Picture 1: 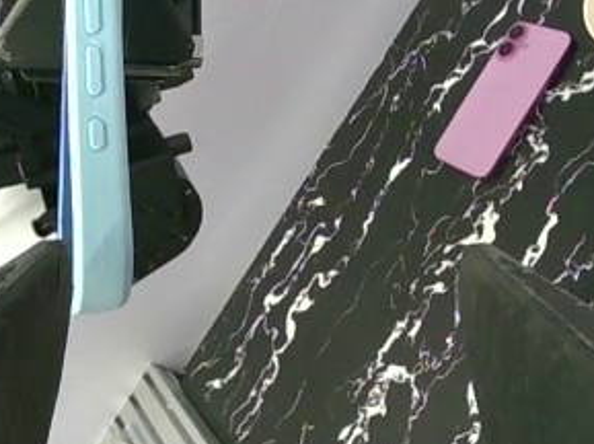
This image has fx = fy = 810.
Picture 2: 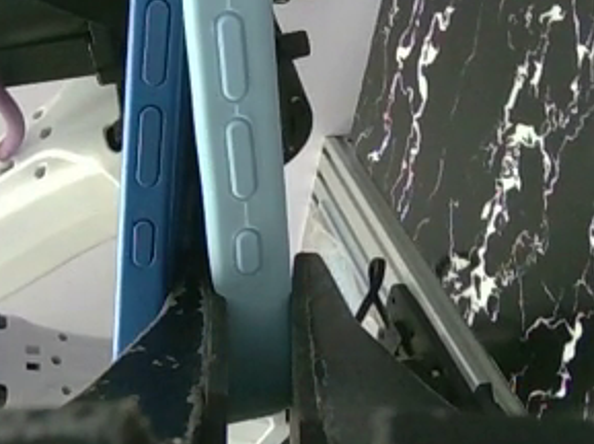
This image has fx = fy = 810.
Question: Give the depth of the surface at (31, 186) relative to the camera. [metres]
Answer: approximately 0.319 m

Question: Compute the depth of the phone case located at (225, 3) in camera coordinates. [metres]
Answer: approximately 0.106 m

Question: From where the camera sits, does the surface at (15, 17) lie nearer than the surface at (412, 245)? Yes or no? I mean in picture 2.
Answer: yes

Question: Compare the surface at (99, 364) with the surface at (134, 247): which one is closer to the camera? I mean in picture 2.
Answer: the surface at (134, 247)

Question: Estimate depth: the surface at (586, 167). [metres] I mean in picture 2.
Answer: approximately 0.461 m

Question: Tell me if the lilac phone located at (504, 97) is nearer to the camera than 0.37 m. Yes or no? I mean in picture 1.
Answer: no

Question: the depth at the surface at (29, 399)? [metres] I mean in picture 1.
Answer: approximately 0.124 m

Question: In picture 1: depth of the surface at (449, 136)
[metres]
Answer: approximately 0.733 m

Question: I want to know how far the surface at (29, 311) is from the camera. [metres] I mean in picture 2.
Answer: approximately 0.842 m

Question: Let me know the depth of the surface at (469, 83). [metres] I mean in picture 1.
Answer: approximately 0.748 m

